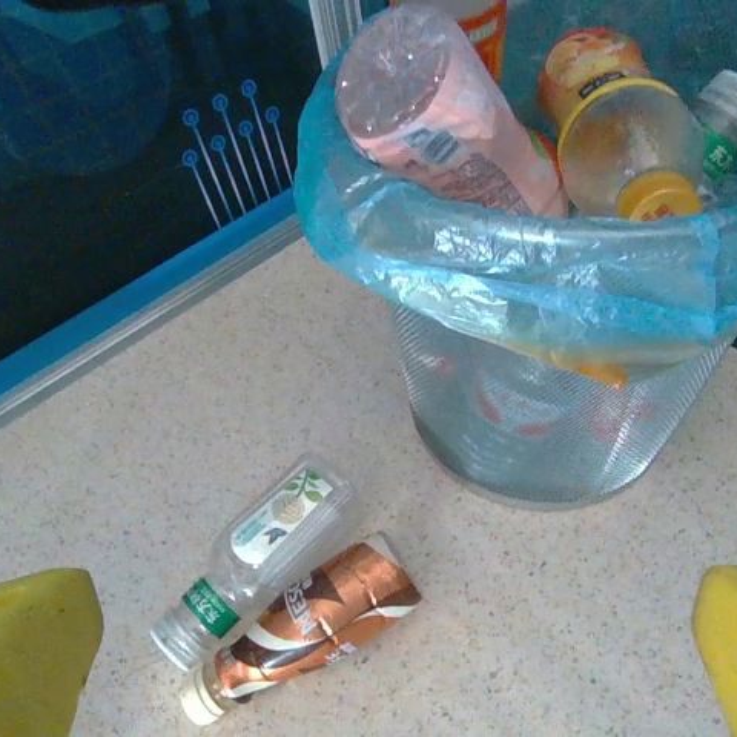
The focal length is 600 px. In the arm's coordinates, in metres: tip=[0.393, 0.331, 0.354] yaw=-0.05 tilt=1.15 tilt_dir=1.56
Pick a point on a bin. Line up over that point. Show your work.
Bin: at (568, 415)
Spot straight below the gripper: below the image
Offset right in the image ~ 0.085 m
Offset up in the image ~ 0.168 m
Image right, in the arm's axes = (cos(yaw), sin(yaw)) = (cos(-0.05), sin(-0.05)) = (0.999, -0.050)
Image up, in the arm's axes = (-sin(yaw), cos(yaw)) = (0.050, 0.999)
Move = offset right * image right + offset up * image up = 0.085 * (0.999, -0.050) + 0.168 * (0.050, 0.999) = (0.093, 0.164) m
Goal = tip + move = (0.393, 0.331) + (0.093, 0.164) = (0.486, 0.495) m
Distance to move = sqrt(0.093**2 + 0.164**2) = 0.189 m
Lined up before moving (within 0.02 m)? 0.189 >= 0.02, so no
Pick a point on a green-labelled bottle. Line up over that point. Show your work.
Green-labelled bottle: at (263, 545)
Spot straight below the gripper: below the image
Offset right in the image ~ -0.112 m
Offset up in the image ~ 0.137 m
Image right, in the arm's axes = (cos(yaw), sin(yaw)) = (cos(-0.05), sin(-0.05)) = (0.999, -0.050)
Image up, in the arm's axes = (-sin(yaw), cos(yaw)) = (0.050, 0.999)
Move = offset right * image right + offset up * image up = -0.112 * (0.999, -0.050) + 0.137 * (0.050, 0.999) = (-0.105, 0.142) m
Goal = tip + move = (0.393, 0.331) + (-0.105, 0.142) = (0.288, 0.473) m
Distance to move = sqrt((-0.105)**2 + 0.142**2) = 0.177 m
Lined up before moving (within 0.02 m)? 0.177 >= 0.02, so no
